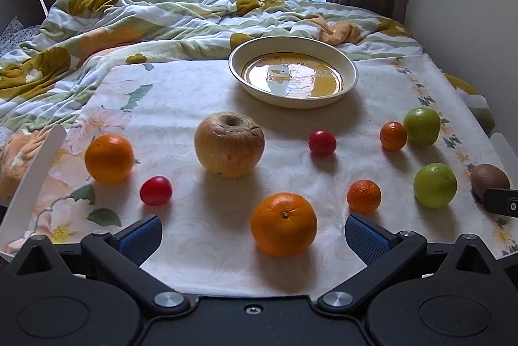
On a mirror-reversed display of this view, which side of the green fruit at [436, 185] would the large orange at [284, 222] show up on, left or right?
right
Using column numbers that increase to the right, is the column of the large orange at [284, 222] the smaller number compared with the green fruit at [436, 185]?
yes
